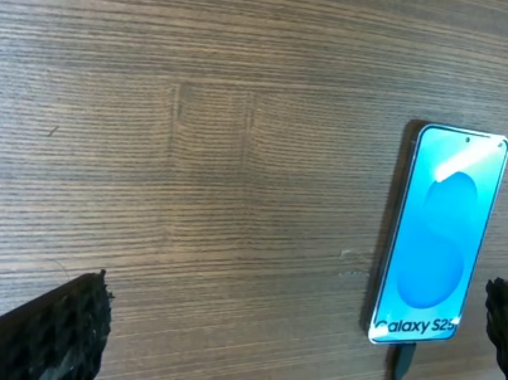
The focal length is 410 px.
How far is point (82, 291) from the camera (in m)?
0.086
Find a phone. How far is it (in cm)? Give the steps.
Pixel: (459, 157)
Endpoints: (412, 341), (464, 130)
Size in pixels = sqrt((464 - 412)^2 + (341 - 130)^2) = 217 px
Actual size ≈ 14.4 cm
Distance = focal length * actual size / size in pixels = 410 * 14.4 / 217 = 27.2 cm
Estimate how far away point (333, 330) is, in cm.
25.9
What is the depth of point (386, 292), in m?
0.257
